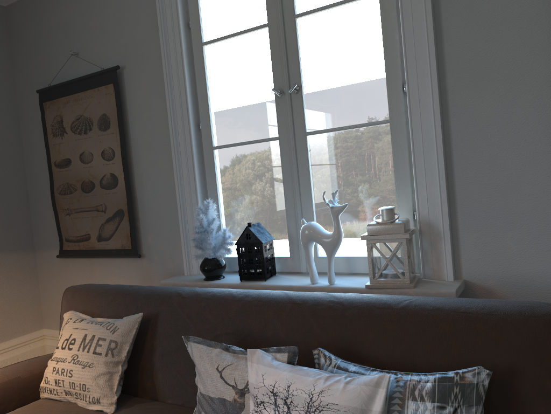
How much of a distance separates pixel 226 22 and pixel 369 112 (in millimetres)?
930

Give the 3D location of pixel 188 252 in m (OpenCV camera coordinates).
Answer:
(-0.49, 0.27, 2.65)

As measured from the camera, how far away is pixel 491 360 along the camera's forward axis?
132 cm

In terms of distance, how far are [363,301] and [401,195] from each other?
0.67 m

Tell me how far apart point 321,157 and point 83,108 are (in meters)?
1.62

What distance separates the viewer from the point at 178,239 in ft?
8.91

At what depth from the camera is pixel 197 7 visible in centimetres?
256

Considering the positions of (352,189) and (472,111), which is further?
(352,189)

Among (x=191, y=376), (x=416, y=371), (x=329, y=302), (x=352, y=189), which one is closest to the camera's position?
(x=416, y=371)

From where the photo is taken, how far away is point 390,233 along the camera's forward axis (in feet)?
6.25

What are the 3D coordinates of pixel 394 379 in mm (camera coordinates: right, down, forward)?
(330, 484, 1320)

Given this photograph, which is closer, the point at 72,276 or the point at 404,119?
the point at 404,119

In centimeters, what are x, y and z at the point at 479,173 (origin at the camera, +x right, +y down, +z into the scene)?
(80, -12, 188)

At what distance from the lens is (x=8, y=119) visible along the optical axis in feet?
10.9

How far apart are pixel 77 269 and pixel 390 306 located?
2391 millimetres

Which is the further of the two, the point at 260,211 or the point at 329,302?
the point at 260,211

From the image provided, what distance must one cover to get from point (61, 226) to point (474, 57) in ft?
8.83

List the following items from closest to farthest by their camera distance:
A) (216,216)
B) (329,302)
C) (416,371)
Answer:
(416,371) < (329,302) < (216,216)

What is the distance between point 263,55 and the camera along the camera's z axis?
93.7 inches

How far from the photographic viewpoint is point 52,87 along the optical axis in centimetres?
309

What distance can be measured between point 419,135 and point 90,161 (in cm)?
202

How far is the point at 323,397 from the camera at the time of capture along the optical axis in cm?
129

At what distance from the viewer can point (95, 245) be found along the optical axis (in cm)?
303
